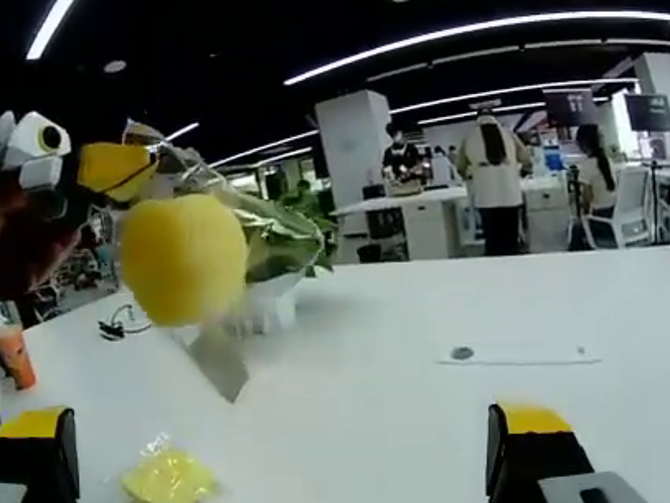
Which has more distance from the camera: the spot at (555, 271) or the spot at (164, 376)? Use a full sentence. Of the spot at (164, 376) and the spot at (555, 271), the one sitting further away is the spot at (555, 271).
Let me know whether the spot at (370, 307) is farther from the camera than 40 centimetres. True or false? true
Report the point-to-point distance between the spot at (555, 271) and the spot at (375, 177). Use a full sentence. The estimated distance from the spot at (375, 177) to the spot at (555, 271) is 519.1 centimetres.
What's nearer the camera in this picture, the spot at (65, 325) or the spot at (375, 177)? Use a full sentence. Of the spot at (65, 325) and the spot at (375, 177), the lower depth value goes to the spot at (65, 325).
